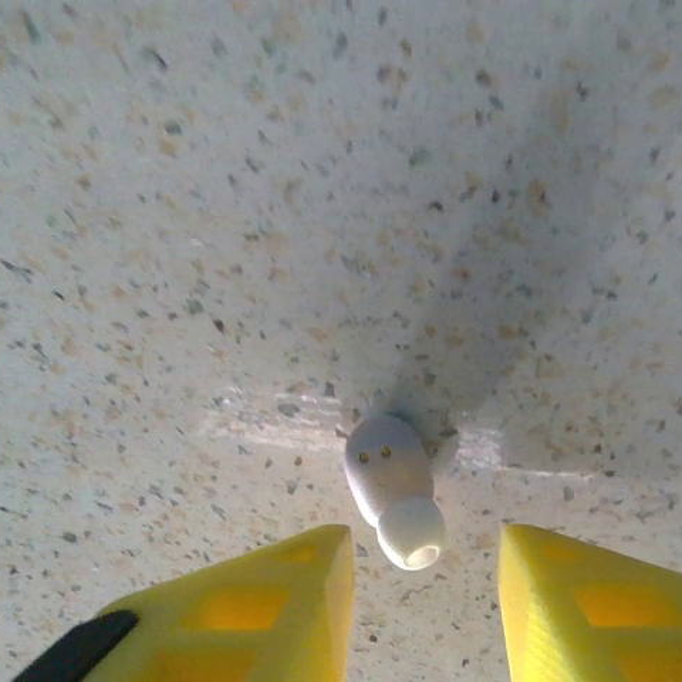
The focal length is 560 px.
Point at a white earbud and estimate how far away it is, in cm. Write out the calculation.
Pixel: (388, 468)
Endpoints: (371, 420), (421, 569)
Apparent size = sqrt((421 - 371)^2 + (569 - 420)^2) = 157 px
Actual size: about 2.8 cm
Distance = focal length * actual size / apparent size = 560 * 2.8 / 157 = 10.0 cm
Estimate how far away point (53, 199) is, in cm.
10.2
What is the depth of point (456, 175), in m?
0.090
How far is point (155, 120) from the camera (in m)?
0.094
